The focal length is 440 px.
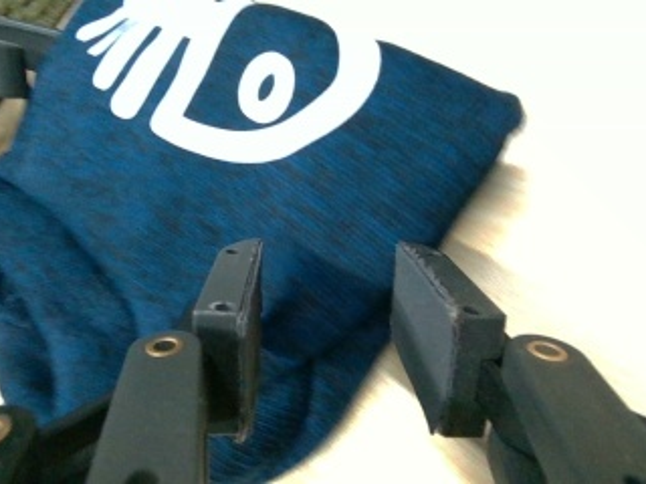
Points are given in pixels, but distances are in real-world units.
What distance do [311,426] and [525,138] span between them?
10.2 cm

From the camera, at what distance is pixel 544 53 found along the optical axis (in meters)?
0.14

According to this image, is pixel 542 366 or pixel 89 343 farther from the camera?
pixel 89 343

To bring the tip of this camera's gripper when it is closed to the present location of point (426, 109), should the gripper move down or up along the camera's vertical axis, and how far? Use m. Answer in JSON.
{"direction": "up", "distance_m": 0.044}

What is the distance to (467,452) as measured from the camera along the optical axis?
109mm

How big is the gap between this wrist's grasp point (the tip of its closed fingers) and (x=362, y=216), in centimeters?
2.2

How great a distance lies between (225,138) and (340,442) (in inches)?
4.11

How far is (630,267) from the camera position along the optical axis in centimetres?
10.9

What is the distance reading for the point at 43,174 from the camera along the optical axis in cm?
18.3

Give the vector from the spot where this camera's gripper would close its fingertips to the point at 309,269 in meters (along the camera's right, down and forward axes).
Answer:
(-0.003, 0.001, 0.014)

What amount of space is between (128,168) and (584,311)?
0.16 metres

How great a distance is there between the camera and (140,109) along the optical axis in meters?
0.17

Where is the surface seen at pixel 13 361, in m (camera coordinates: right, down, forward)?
(-0.109, 0.043, 0.145)

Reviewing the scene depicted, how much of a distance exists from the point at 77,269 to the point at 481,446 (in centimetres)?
14.4

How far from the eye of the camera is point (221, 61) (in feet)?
0.53

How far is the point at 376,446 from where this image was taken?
0.385ft

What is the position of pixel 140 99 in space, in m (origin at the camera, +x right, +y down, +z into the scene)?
(-0.075, -0.058, 0.172)

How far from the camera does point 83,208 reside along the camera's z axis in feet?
0.55

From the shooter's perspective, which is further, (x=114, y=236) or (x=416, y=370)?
(x=114, y=236)

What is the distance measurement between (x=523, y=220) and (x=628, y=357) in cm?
4.0

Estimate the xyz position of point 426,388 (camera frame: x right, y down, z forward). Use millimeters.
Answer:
(19, 27, 82)

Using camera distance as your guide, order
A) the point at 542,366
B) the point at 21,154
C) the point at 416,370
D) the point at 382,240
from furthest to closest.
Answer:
1. the point at 21,154
2. the point at 382,240
3. the point at 416,370
4. the point at 542,366

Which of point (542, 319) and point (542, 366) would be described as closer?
point (542, 366)

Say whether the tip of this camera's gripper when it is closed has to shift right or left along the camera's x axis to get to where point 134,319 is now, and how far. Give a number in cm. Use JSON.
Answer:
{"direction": "left", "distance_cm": 6.1}

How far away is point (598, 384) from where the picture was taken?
0.204 feet

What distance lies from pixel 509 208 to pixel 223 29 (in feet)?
0.40

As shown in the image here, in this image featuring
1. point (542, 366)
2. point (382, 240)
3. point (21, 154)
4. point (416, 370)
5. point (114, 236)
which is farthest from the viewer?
point (21, 154)
